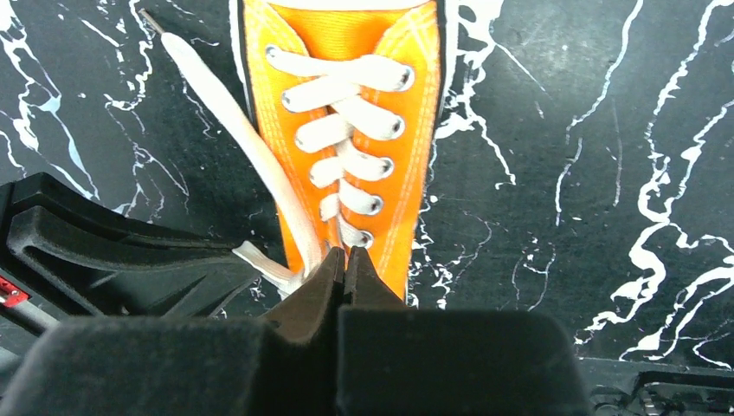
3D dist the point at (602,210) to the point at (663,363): 16.4 centimeters
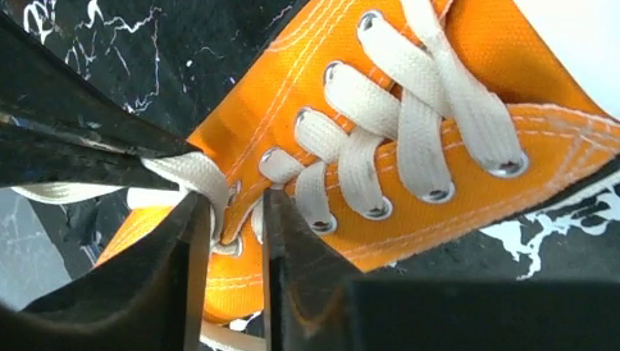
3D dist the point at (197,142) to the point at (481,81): 10.5 centimeters
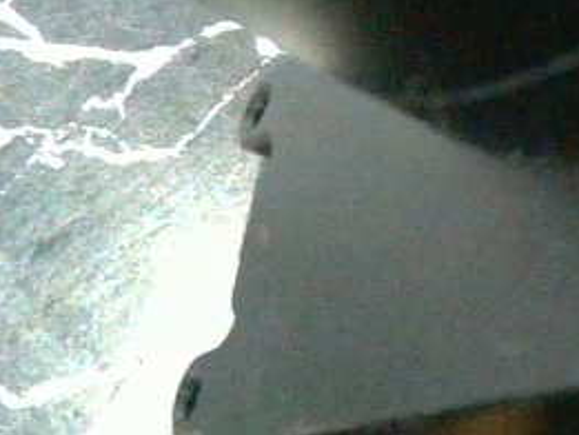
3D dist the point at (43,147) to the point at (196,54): 3.0 centimeters
